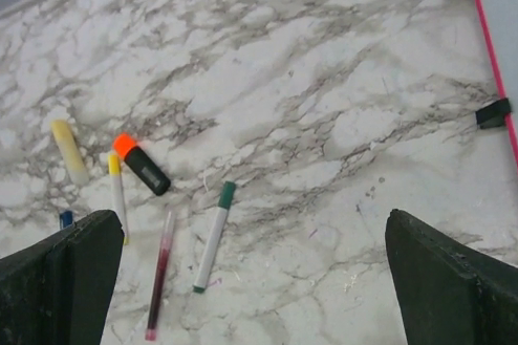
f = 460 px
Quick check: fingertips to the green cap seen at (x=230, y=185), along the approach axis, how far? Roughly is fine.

Approximately 0.23 metres.

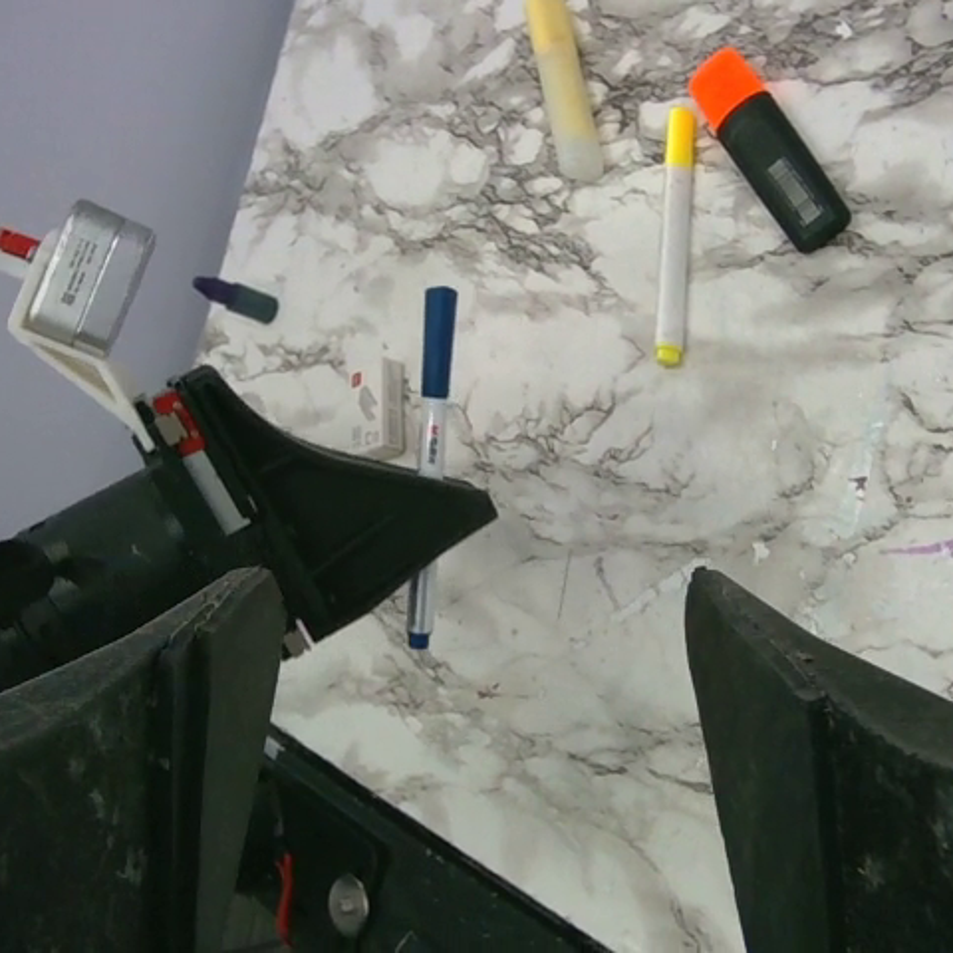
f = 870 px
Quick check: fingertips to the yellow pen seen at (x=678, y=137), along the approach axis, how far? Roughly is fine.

Approximately 0.29 metres.

